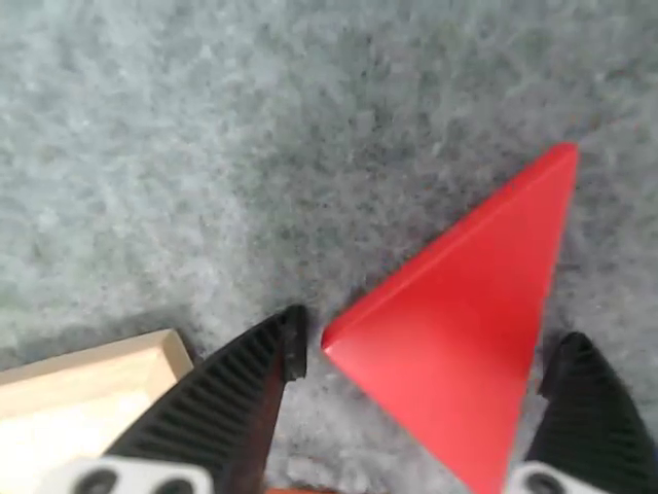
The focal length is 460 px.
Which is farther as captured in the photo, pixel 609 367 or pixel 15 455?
pixel 15 455

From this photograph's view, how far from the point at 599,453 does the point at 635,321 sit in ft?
0.150

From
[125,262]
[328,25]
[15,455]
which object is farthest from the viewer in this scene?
[15,455]

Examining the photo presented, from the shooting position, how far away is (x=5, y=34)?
97 mm

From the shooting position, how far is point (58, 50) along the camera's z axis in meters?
0.098

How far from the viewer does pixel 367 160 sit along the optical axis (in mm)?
102

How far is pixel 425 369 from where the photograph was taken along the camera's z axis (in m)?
0.108

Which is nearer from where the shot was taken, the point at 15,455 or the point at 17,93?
the point at 17,93

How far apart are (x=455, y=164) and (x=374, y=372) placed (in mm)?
51

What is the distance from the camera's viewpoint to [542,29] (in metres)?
0.091

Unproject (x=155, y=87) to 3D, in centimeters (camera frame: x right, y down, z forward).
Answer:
(-3.9, -3.4, 9.9)

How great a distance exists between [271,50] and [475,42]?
0.134 ft

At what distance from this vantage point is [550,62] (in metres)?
0.093

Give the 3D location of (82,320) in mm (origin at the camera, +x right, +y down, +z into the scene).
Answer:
(-67, 19, 121)

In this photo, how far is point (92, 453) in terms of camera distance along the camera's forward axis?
136 mm

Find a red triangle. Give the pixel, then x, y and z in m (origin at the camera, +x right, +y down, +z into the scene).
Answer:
(463,329), at (0.028, 0.019, 0.105)

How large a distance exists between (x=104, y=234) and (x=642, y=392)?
13.9 centimetres

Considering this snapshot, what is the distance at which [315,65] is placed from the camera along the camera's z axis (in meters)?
0.096
